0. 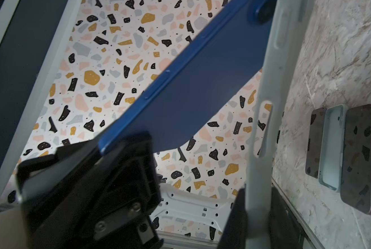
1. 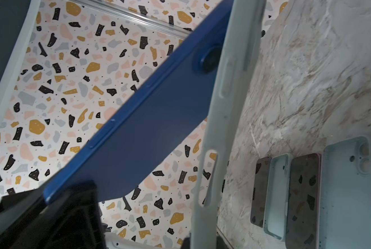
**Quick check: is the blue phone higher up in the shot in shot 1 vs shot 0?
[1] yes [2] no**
[2] no

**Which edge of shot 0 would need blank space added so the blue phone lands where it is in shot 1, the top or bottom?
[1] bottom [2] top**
[2] top

